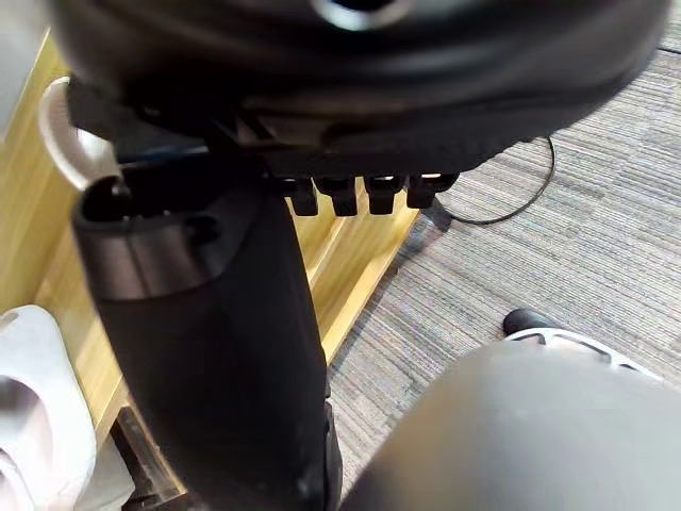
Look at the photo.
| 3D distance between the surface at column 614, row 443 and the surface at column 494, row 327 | 470 mm |
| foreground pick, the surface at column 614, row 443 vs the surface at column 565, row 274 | the surface at column 614, row 443 |
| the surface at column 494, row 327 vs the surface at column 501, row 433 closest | the surface at column 501, row 433 |
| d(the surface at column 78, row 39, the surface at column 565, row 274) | 591 mm |
